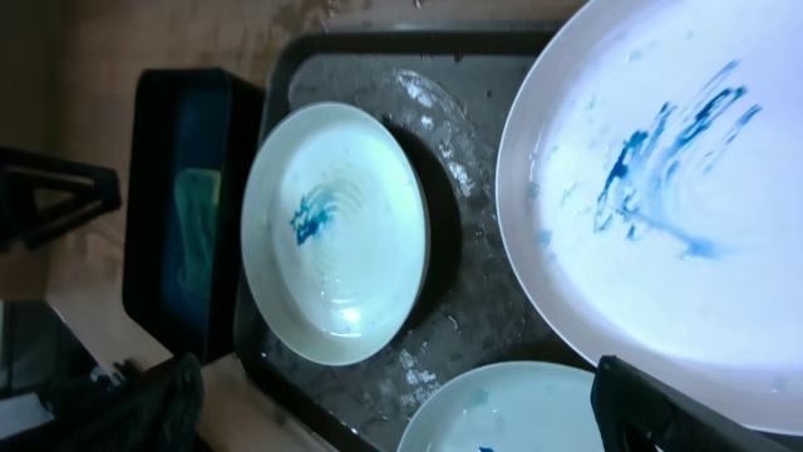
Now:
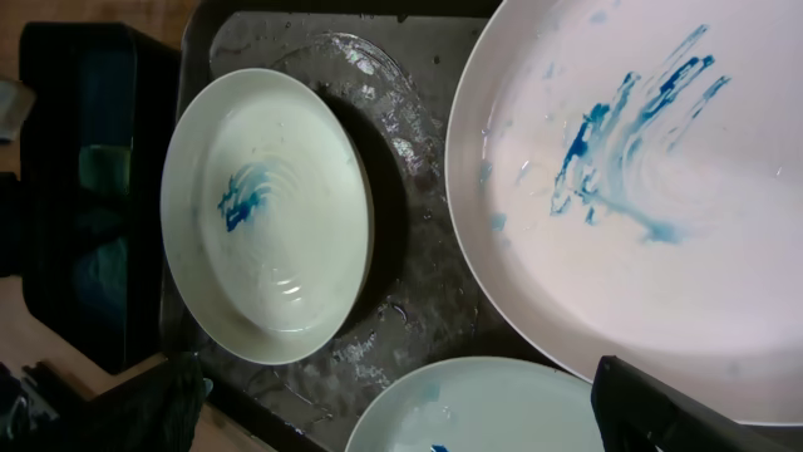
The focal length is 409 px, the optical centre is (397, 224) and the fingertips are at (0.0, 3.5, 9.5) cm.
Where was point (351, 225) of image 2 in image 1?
[409, 239]
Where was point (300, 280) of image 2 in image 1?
[361, 289]
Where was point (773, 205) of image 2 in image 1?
out of view
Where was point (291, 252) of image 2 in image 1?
[354, 264]
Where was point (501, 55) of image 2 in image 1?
[547, 89]
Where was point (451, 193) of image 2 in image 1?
[500, 211]
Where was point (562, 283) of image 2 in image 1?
[605, 295]
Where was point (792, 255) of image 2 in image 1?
out of view
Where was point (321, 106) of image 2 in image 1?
[385, 134]
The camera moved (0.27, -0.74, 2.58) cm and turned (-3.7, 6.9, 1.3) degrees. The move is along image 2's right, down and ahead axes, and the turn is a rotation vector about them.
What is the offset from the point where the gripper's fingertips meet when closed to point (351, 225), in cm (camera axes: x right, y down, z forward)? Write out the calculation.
In image 1: (409, 239)
Lens distortion: small
Corrected for the turn = (409, 239) rotated by (3.7, -6.9, -1.3) degrees = (360, 213)
Disparity in y = 213 - 225 = -12 px
Pixels from centre = 213 - 224 = -11 px
Depth = (focal length * move down - pixels from centre * move ahead) / disparity = (409 * (-0.74) - (-11) * 2.58) / (-12) = (-302.66 - (-28.38)) / (-12) = -274.28 / (-12) = 22.9 cm
Right of the camera = (x - centre x) * depth / focal length = (351 - 397) * 22.9 / 409 = -2.6 cm
Down from the camera = (y - centre y) * depth / focal length = (225 - 224) * 22.9 / 409 = 0.1 cm
Offset = (right, down, depth) - fingertips = (-2.6, 0.1, 22.9) - (0.0, 3.5, 9.5) = (-2.6, -3.4, 13.4) cm
If I closed now, would that point be between the fingertips? no
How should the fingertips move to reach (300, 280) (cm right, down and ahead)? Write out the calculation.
In image 1: (361, 289)
Lens distortion: small
Corrected for the turn = (361, 289) rotated by (3.7, -6.9, -1.3) degrees = (312, 264)
Disparity in y = 264 - 280 = -16 px
Pixels from centre = 264 - 224 = 40 px
Depth = (focal length * move down - pixels from centre * move ahead) / disparity = (409 * (-0.74) - 40 * 2.58) / (-16) = (-302.66 - 103.2) / (-16) = -405.86 / (-16) = 25.4 cm
Right of the camera = (x - centre x) * depth / focal length = (300 - 397) * 25.4 / 409 = -6.0 cm
Down from the camera = (y - centre y) * depth / focal length = (280 - 224) * 25.4 / 409 = 3.5 cm
Offset = (right, down, depth) - fingertips = (-6.0, 3.5, 25.4) - (0.0, 3.5, 9.5) = (-6.0, 0.0, 15.9) cm
If I closed now, would that point be between the fingertips? no
